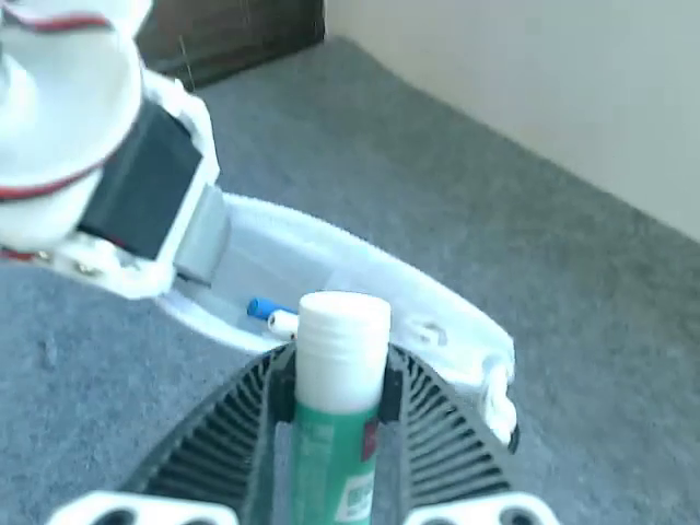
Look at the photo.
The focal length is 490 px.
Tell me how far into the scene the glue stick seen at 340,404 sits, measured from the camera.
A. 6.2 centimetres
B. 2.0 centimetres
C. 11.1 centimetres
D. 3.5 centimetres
C.
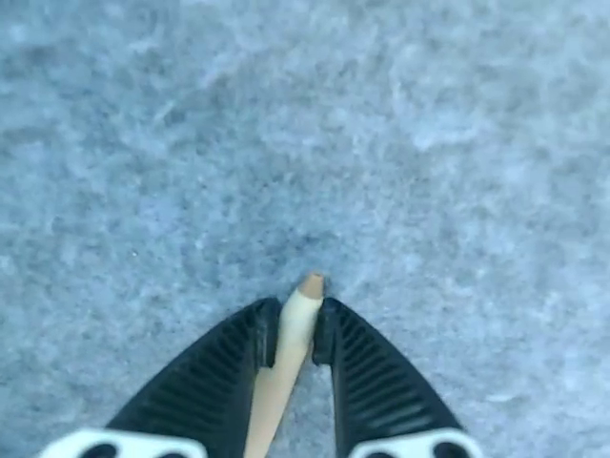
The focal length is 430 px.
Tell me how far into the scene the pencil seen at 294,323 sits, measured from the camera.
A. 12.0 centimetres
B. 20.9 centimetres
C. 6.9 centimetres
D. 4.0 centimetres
A.
